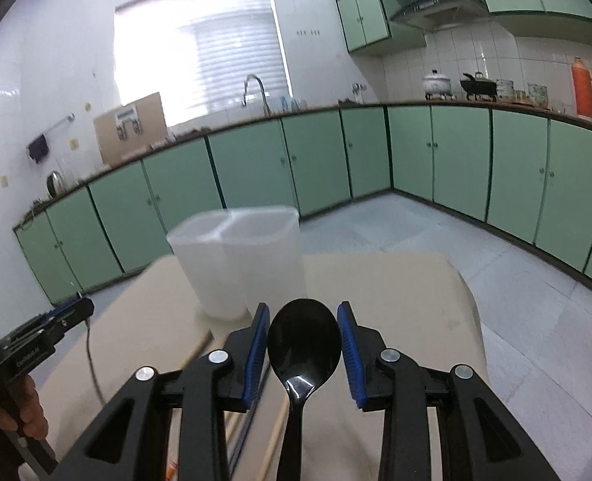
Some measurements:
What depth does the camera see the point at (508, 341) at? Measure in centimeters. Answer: Looks like 59.6 centimeters.
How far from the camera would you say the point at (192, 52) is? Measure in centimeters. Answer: 151.0 centimeters or so.
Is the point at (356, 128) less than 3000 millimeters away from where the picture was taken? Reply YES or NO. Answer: YES
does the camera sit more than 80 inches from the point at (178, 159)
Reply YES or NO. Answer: NO
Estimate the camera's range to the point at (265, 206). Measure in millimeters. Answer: That's 1678 millimeters.
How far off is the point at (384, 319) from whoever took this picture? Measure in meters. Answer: Looks like 0.260 meters.
